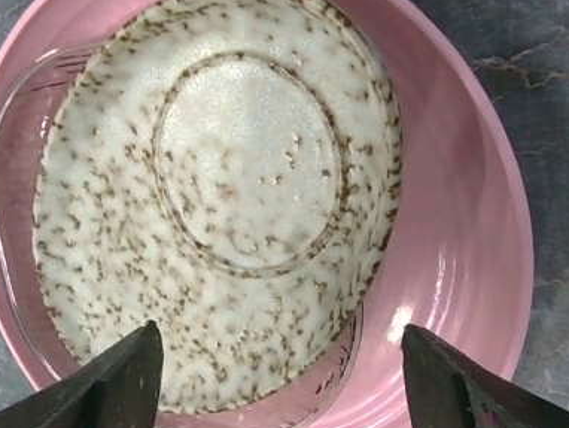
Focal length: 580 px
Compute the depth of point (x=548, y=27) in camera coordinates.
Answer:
Estimated at 16.5 cm.
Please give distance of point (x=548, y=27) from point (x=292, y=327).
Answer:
I get 11.4 cm.
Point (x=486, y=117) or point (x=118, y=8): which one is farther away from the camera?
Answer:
My answer is point (x=118, y=8).
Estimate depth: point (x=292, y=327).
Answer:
That's 18.2 cm.
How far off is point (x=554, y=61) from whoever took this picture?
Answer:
The camera is 16.6 cm from point (x=554, y=61).
